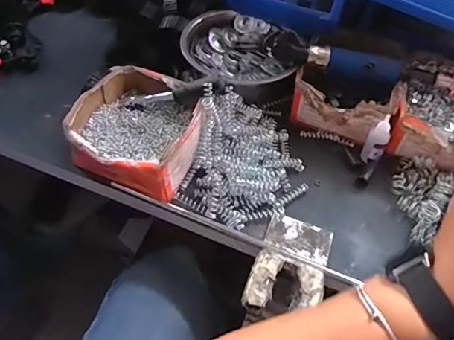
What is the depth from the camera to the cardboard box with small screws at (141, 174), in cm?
55.1
